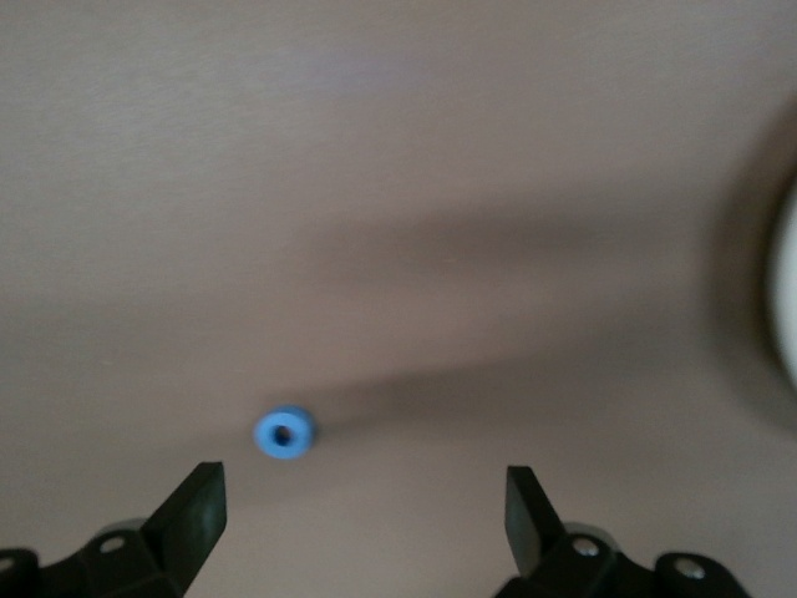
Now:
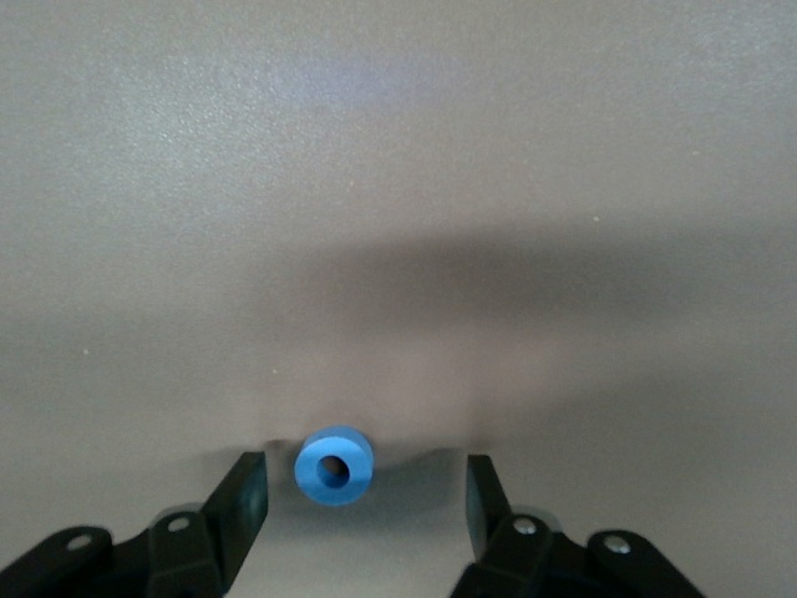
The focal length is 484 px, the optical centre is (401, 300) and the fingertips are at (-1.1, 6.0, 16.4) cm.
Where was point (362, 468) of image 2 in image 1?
[305, 432]
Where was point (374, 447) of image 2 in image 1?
[314, 418]
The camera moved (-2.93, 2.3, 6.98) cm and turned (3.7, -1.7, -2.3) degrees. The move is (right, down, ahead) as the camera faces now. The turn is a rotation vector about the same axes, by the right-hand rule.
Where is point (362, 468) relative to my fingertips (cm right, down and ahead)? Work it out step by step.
In image 1: (305, 432)
Lens distortion: small
With the camera's turn undone = (305, 432) rotated by (-3.7, 1.7, 2.3) degrees = (312, 462)
Shift in x = 312 − 362 = -50 px
Pixels from centre = 312 − 401 = -89 px
Depth = (focal length × move right − pixels from centre × move ahead) ÷ shift = (484 × (-2.93) − (-89) × 6.98) ÷ (-50) = (-1418.12 − (-621.22)) ÷ (-50) = -796.9 ÷ (-50) = 15.9 cm
Right of the camera = (x − centre x) × depth ÷ focal length = (362 − 401) × 15.9 ÷ 484 = -1.3 cm
Down from the camera = (y − centre y) × depth ÷ focal length = (468 − 300) × 15.9 ÷ 484 = 5.5 cm
Offset = (right, down, depth) − fingertips = (-1.3, 5.5, 15.9) − (-1.1, 6.0, 16.4) = (-0.2, -0.5, -0.5) cm
Between the fingers? yes
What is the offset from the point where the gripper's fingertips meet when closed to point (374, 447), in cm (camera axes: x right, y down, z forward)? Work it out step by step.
In image 1: (314, 418)
Lens distortion: small
With the camera's turn undone = (314, 418) rotated by (-3.7, 1.7, 2.3) degrees = (322, 448)
Shift in x = 322 − 374 = -52 px
Pixels from centre = 322 − 401 = -79 px
Depth = (focal length × move right − pixels from centre × move ahead) ÷ shift = (484 × (-2.93) − (-79) × 6.98) ÷ (-52) = (-1418.12 − (-551.42)) ÷ (-52) = -866.7 ÷ (-52) = 16.7 cm
Right of the camera = (x − centre x) × depth ÷ focal length = (374 − 401) × 16.7 ÷ 484 = -0.9 cm
Down from the camera = (y − centre y) × depth ÷ focal length = (447 − 300) × 16.7 ÷ 484 = 5.1 cm
Offset = (right, down, depth) − fingertips = (-0.9, 5.1, 16.7) − (-1.1, 6.0, 16.4) = (0.2, -0.9, 0.3) cm
Between the fingers? yes
